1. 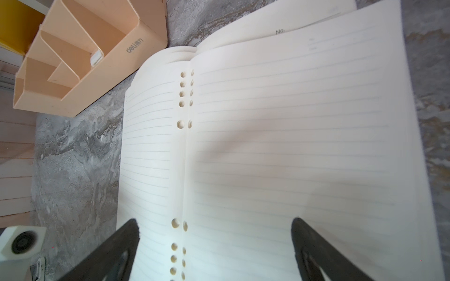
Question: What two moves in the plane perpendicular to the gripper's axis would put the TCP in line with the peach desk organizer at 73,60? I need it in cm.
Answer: 24.0 cm left, 8.0 cm up

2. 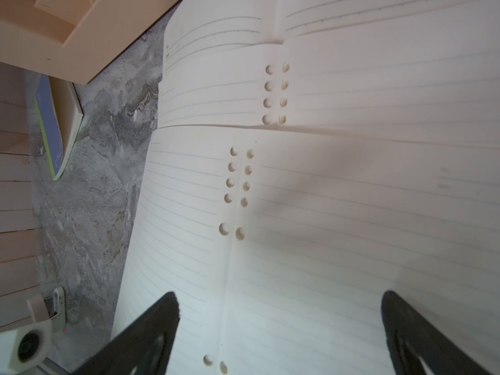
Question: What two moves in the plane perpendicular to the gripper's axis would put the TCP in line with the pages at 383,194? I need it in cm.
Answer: 5.3 cm right, 3.4 cm up

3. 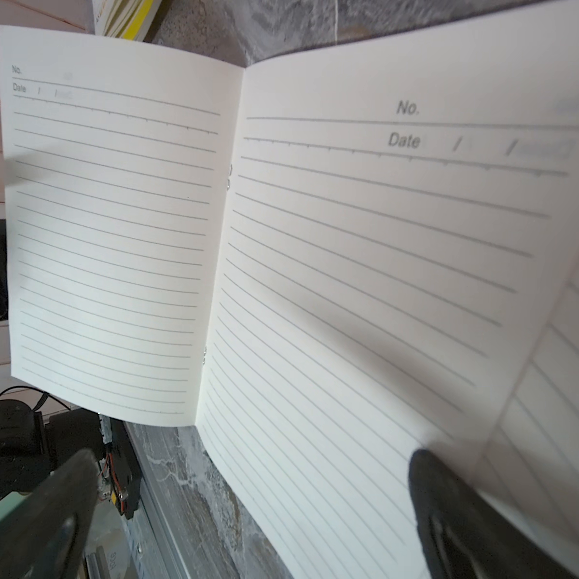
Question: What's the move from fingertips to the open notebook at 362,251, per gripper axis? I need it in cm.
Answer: 3.5 cm right, 4.8 cm up, 4.2 cm forward

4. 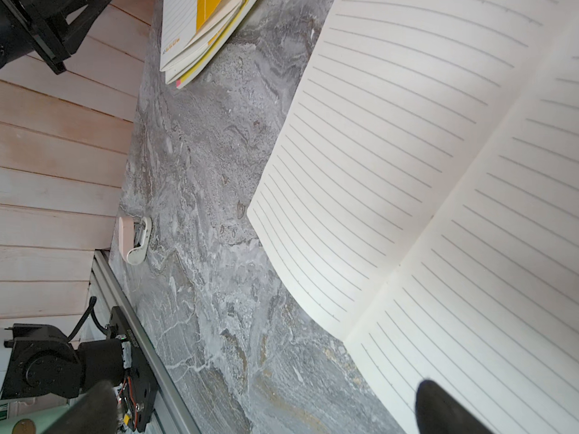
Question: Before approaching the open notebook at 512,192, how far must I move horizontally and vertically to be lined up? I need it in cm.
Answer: 10.8 cm right, 3.8 cm up

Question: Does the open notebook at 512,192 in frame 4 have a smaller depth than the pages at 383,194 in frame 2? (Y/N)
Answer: N

